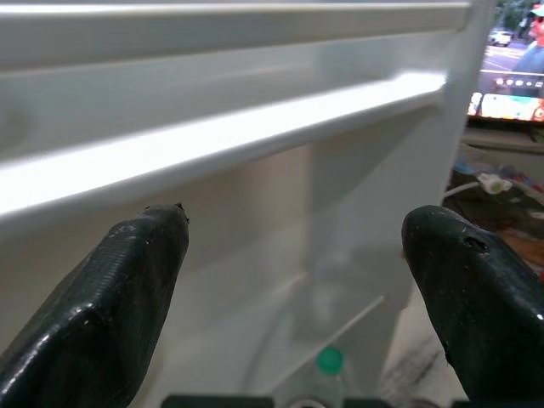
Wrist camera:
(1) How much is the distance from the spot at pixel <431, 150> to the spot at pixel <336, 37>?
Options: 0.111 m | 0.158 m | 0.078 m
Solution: 0.158 m
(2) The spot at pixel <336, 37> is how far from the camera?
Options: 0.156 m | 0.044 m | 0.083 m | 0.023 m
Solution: 0.156 m
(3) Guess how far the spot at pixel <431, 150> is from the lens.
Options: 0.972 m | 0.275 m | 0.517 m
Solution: 0.275 m
